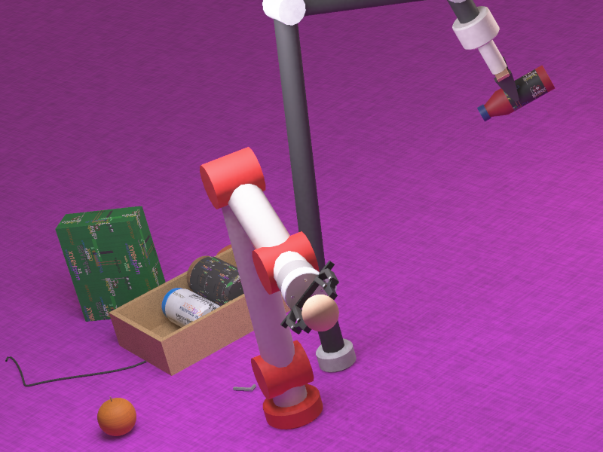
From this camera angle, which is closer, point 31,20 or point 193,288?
point 193,288

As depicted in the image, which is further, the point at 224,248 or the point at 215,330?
the point at 224,248

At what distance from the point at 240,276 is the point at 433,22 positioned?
180.0cm

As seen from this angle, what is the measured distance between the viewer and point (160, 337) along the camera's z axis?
165.66 inches

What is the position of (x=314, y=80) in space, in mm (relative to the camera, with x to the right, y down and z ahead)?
(31, -344, 5341)

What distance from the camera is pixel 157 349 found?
4220 millimetres

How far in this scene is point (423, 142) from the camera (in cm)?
487.9

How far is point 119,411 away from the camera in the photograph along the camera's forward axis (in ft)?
13.244

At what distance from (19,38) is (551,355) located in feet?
8.493

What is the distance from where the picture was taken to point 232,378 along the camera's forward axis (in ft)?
13.640

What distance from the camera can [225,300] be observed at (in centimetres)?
428.4

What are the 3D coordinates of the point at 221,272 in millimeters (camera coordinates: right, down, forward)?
(-152, 88, 4316)

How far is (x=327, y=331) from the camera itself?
159.80 inches

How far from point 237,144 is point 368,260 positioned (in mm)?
767

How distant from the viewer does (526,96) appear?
4.112 m

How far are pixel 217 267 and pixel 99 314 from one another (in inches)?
11.85

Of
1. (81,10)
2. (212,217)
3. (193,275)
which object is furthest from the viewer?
(81,10)
